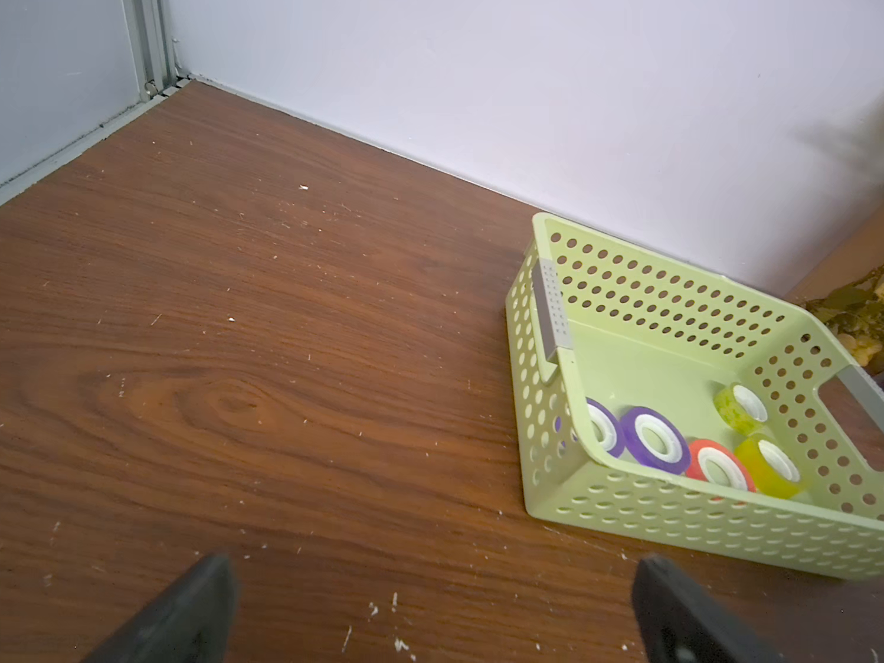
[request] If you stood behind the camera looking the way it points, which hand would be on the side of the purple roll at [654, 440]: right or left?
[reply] right
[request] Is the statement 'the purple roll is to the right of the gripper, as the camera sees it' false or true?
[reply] true
